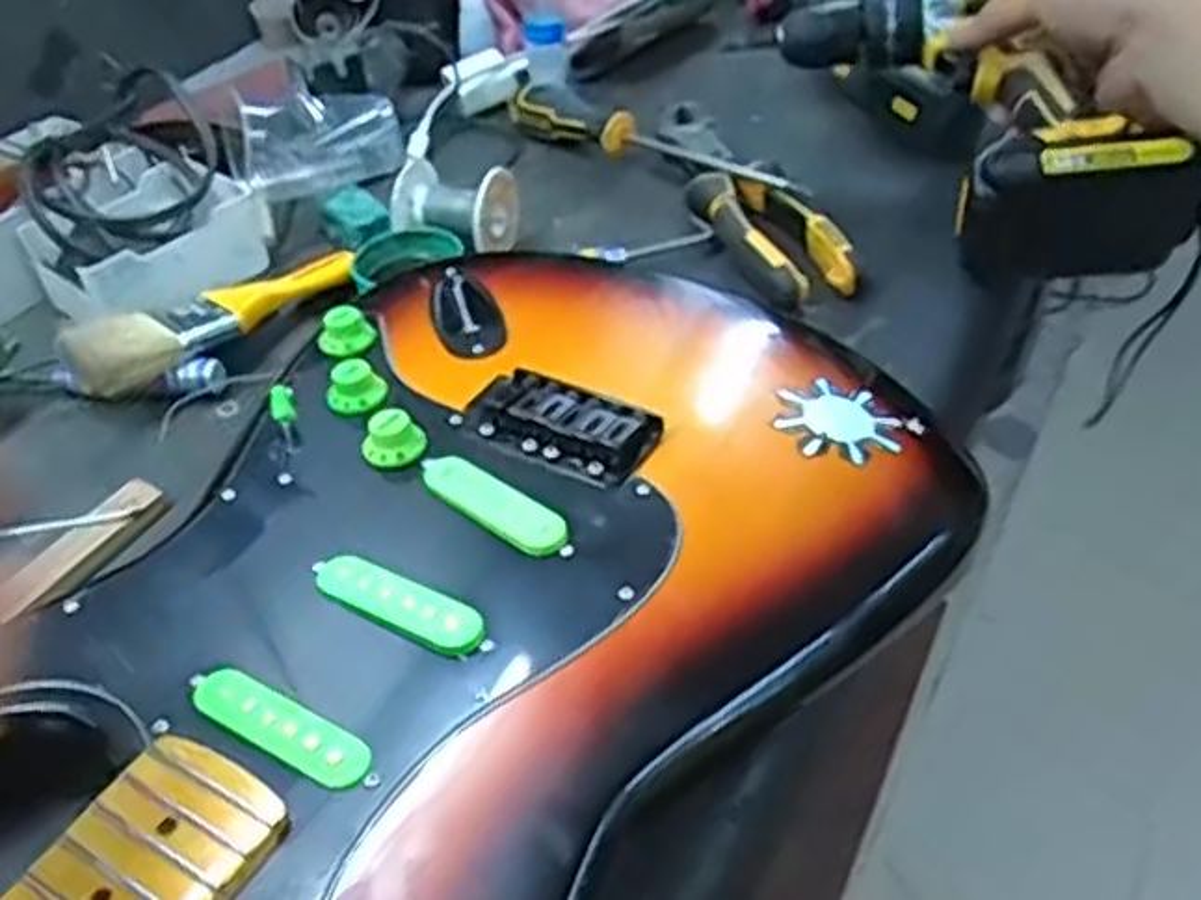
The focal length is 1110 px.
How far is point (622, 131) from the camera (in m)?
0.70
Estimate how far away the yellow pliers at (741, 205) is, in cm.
65.5
